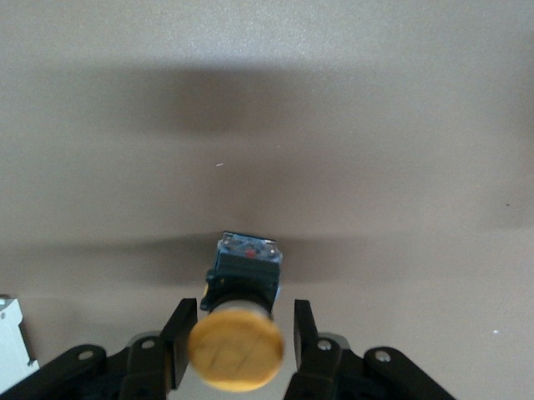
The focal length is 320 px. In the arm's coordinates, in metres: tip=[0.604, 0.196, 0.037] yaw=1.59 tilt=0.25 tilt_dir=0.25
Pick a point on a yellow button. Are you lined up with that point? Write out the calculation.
Yellow button: at (237, 342)
Where the gripper would land: (247, 318)
Error right in the image ≈ -0.004 m
Error up in the image ≈ 0.021 m (measured parallel to the ground, though from here the point appears below the landing spot)
Image right, in the arm's axes = (cos(yaw), sin(yaw)) = (cos(1.59), sin(1.59)) = (-0.019, 1.000)
Image up, in the arm's axes = (-sin(yaw), cos(yaw)) = (-1.000, -0.019)
Move = error right × image right + error up × image up = -0.004 × (-0.019, 1.000) + 0.021 × (-1.000, -0.019) = (-0.021, -0.004) m
New position = tip + move = (0.604, 0.196) + (-0.021, -0.004) = (0.583, 0.192) m
Length of the move = √((-0.021)² + (-0.004)²) = 0.021 m
Lined up (within 0.02 m)? 0.021 ≥ 0.02, so no
